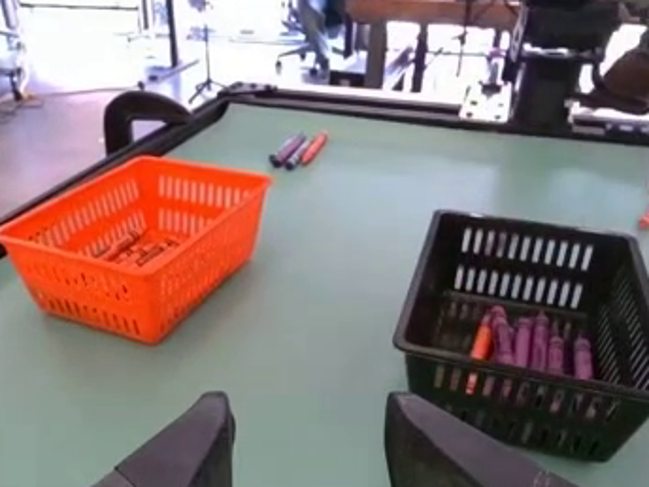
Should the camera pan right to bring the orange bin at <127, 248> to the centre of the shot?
No.

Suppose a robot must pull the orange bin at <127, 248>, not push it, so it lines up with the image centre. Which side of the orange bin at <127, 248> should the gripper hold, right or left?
Right.

